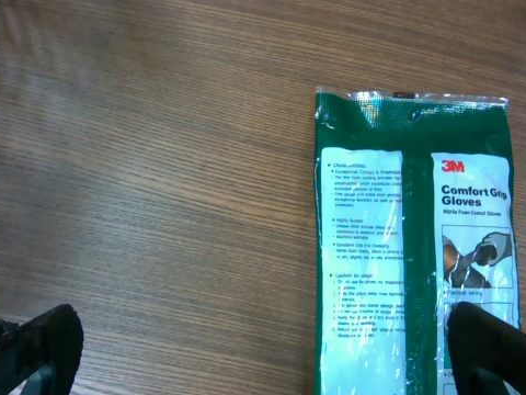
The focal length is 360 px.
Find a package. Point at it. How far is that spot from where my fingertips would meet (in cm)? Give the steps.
Where the fingertips would meet: pixel (264, 324), depth ≈ 9.5 cm
Package: pixel (415, 236), depth ≈ 22.2 cm
Ahead = object depth − fingertip depth = 22.2 − 9.5 = 12.7 cm
Right of the fingertips ≈ 9.3 cm
Down from the fingertips ≈ -1.0 cm
Total distance = √(ahead² + right² + down²) = √(12.7² + 9.3² + (-1.0)²) = 15.8 cm
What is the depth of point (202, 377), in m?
0.22
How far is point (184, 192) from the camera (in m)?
0.23
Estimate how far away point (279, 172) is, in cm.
23.9
